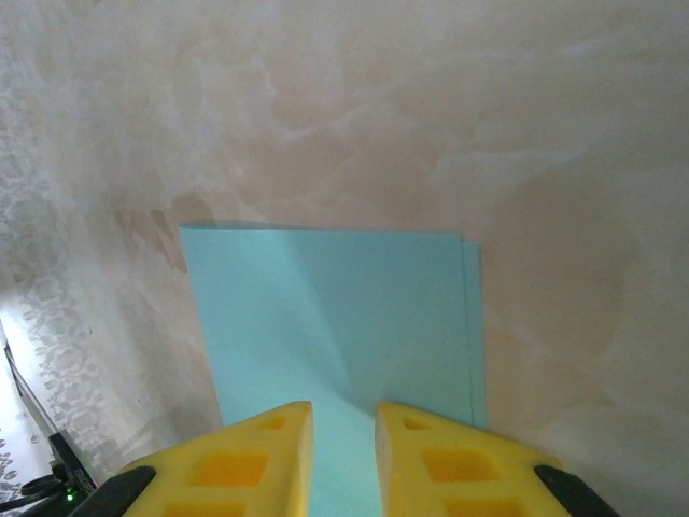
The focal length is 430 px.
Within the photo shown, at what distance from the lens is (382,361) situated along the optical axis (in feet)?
0.29

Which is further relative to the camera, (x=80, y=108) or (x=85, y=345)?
(x=85, y=345)

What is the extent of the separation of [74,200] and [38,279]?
0.494 ft

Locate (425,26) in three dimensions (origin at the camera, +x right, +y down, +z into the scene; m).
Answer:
(0.012, -0.035, 0.062)

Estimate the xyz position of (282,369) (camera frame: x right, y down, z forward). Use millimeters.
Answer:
(-17, 29, 115)

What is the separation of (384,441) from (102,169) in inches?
5.87

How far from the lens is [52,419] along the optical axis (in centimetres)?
46.8

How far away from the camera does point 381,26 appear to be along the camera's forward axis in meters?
0.07

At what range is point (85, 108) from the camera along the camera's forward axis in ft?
0.52

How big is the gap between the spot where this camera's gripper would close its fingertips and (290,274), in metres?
0.04

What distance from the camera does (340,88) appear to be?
76mm

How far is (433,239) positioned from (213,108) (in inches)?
2.60

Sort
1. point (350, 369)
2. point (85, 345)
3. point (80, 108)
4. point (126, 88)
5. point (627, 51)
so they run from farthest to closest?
1. point (85, 345)
2. point (80, 108)
3. point (126, 88)
4. point (350, 369)
5. point (627, 51)

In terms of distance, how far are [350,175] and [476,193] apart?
2.5cm

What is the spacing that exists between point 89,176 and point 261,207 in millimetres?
115

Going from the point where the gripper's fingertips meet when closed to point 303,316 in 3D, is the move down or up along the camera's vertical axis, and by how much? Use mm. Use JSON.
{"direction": "up", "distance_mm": 23}

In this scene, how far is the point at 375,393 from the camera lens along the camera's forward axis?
0.09 meters

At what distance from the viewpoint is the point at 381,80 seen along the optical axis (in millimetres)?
70

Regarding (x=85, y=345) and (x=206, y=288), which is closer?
(x=206, y=288)

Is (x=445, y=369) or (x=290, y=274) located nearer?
(x=445, y=369)

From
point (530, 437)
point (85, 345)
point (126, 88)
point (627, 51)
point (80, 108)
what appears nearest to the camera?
point (627, 51)

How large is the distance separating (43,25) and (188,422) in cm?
16.8

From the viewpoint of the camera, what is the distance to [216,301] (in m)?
0.13

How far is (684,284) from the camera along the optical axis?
50 millimetres

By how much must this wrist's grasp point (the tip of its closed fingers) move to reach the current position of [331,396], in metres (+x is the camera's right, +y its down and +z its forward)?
(-0.004, -0.003, 0.010)

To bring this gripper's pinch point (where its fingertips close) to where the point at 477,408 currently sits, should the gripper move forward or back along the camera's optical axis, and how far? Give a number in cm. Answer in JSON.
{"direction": "back", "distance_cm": 1.8}

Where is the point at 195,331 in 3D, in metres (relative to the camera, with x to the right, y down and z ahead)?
(-0.052, 0.024, 0.146)
